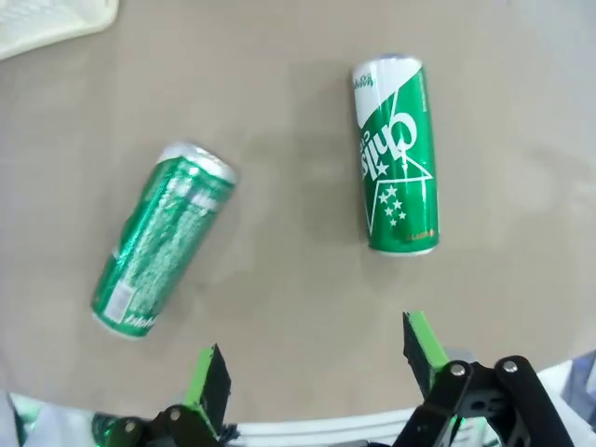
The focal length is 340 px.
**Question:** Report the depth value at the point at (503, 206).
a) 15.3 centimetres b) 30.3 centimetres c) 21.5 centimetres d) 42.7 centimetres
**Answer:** b)

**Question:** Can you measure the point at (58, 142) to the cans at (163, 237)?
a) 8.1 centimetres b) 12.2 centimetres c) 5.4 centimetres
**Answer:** b)

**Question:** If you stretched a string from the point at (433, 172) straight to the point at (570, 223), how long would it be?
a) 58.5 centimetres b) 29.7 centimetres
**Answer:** b)

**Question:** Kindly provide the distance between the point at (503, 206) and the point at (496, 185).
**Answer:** 2.4 centimetres.

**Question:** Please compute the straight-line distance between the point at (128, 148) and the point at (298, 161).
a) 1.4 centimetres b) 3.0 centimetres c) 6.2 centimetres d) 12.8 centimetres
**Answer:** d)

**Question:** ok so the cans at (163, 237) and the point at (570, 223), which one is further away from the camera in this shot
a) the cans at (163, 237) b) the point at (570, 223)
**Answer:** b)

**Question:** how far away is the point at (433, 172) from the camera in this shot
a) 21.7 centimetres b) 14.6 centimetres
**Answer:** a)

